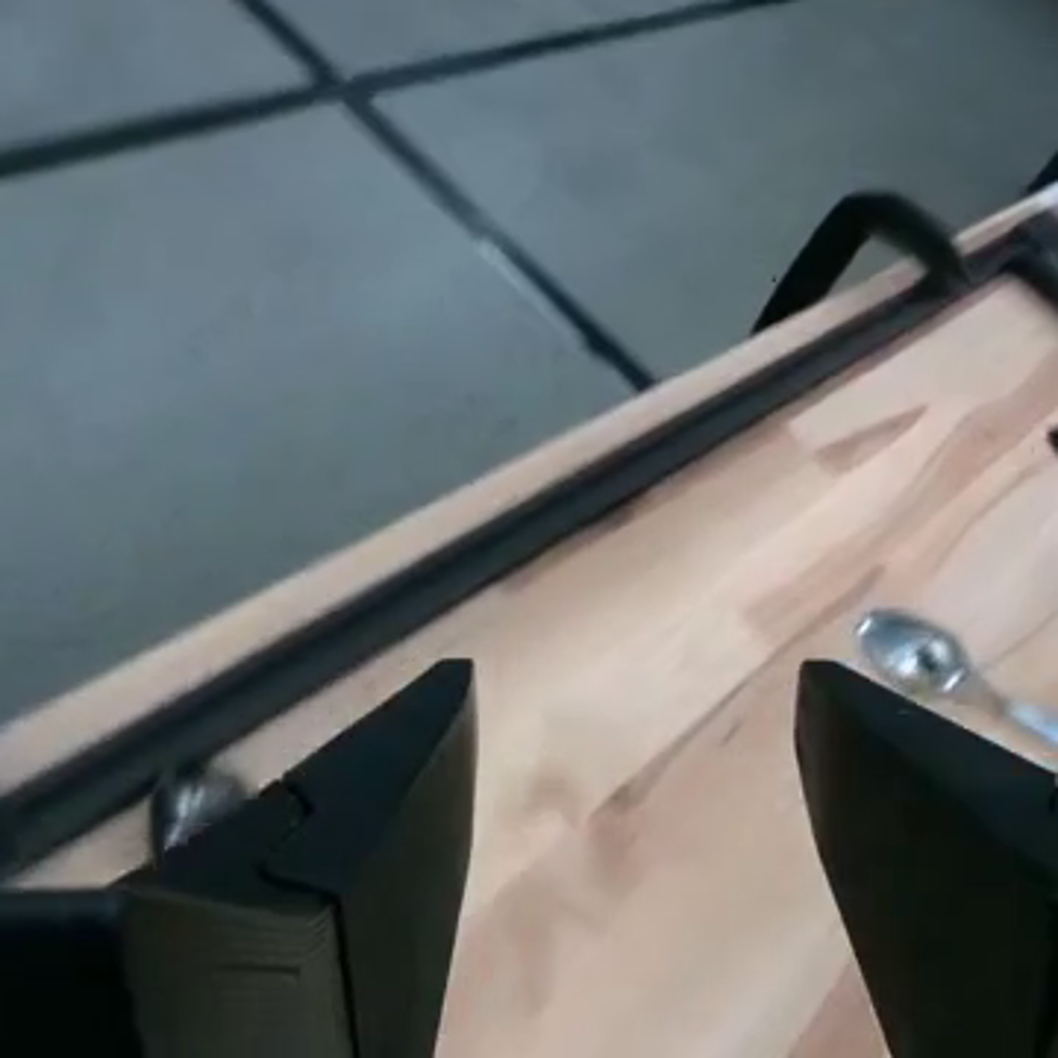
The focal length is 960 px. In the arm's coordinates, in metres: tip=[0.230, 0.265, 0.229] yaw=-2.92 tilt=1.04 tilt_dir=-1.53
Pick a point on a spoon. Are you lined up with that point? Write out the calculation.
Spoon: pixel (915, 656)
Going straight down, the gripper lands at: (361, 1055)
Error right in the picture ≈ 0.234 m
Error up in the picture ≈ 0.175 m
Picture right, in the arm's axes = (cos(yaw), sin(yaw)) = (cos(-2.92), sin(-2.92)) = (-0.976, -0.220)
Picture up, in the arm's axes = (-sin(yaw), cos(yaw)) = (0.220, -0.976)
Move = error right · picture right + error up · picture up = 0.234 · (-0.976, -0.220) + 0.175 · (0.220, -0.976) = (-0.190, -0.222) m
Goal = tip + move = (0.230, 0.265) + (-0.190, -0.222) = (0.040, 0.043) m
Distance to move = √((-0.190)² + (-0.222)²) = 0.292 m
Lined up (within 0.02 m)? 0.292 ≥ 0.02, so no
